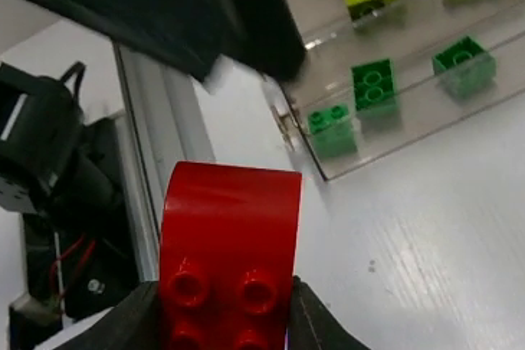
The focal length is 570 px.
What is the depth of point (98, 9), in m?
0.11
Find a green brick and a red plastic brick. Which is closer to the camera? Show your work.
Green brick: pixel (465, 66), depth ≈ 37.1 cm
Red plastic brick: pixel (227, 247), depth ≈ 13.0 cm
Depths: 13.0 < 37.1
Closer to the camera: red plastic brick
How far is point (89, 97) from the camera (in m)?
0.58
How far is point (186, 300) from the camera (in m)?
0.13
